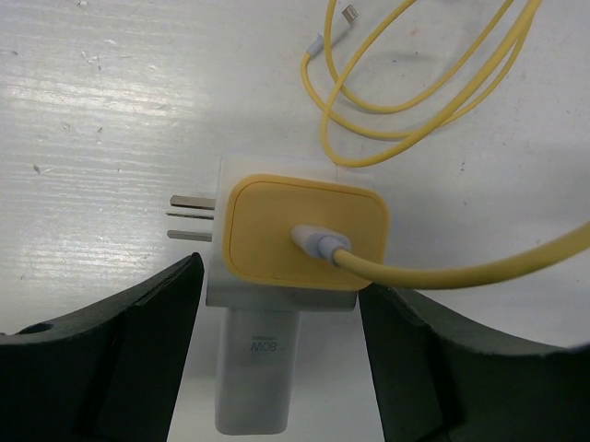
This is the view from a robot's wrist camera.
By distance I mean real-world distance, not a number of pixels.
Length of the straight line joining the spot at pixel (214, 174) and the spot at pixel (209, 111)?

around 3.1 cm

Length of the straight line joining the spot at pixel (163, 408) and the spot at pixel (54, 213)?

around 11.4 cm

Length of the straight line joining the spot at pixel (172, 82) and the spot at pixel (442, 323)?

around 15.7 cm

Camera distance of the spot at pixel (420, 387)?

around 7.8 cm

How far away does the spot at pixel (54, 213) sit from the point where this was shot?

around 17.0 cm

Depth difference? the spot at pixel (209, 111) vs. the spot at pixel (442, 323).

around 9.4 cm

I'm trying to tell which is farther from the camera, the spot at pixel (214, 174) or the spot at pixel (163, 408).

the spot at pixel (214, 174)

